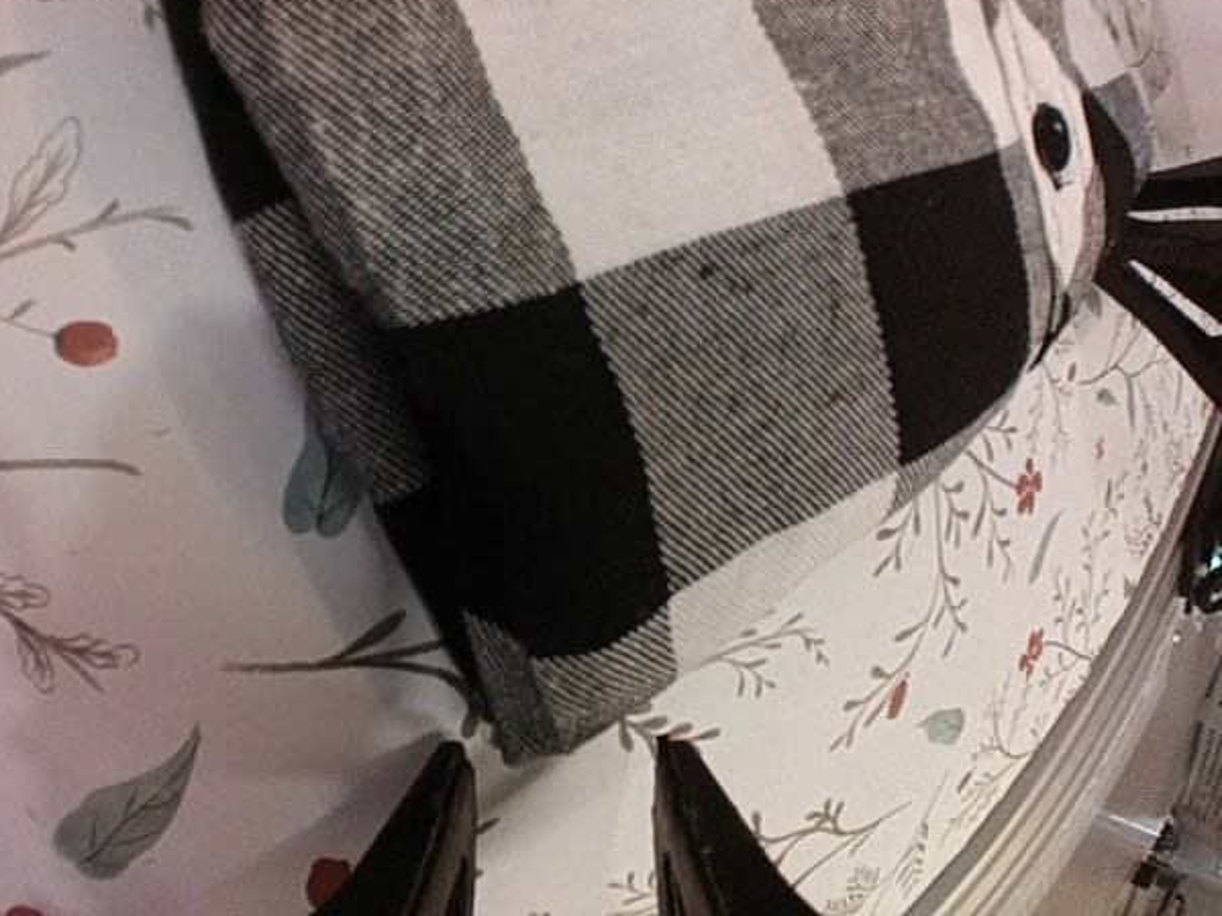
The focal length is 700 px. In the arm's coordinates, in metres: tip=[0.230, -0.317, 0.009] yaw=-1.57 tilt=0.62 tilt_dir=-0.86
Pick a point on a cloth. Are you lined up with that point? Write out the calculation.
Cloth: at (657, 247)
Spot straight below the gripper: (541, 745)
Error right in the picture ≈ 0.000 m
Error up in the picture ≈ 0.071 m
Picture right, in the arm's axes = (cos(yaw), sin(yaw)) = (cos(-1.57), sin(-1.57)) = (0.001, -1.000)
Picture up, in the arm's axes = (-sin(yaw), cos(yaw)) = (1.000, 0.001)
Move = error right × picture right + error up × picture up = 0.000 × (0.001, -1.000) + 0.071 × (1.000, 0.001) = (0.071, 0.000) m
Goal = tip + move = (0.230, -0.317) + (0.071, 0.000) = (0.301, -0.317) m
Length of the move = √(0.071² + 0.000²) = 0.071 m
Lined up (within 0.02 m)? 0.071 ≥ 0.02, so no
